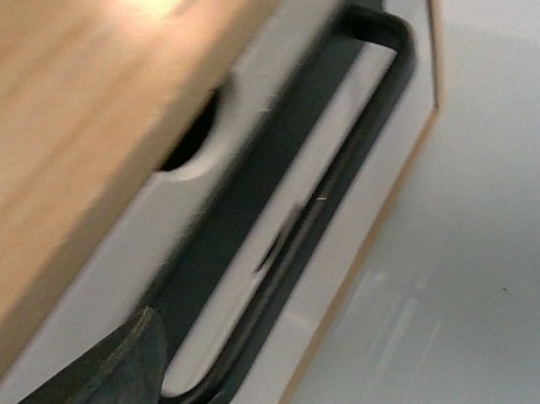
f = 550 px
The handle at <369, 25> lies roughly 14.8cm from the fingertips.
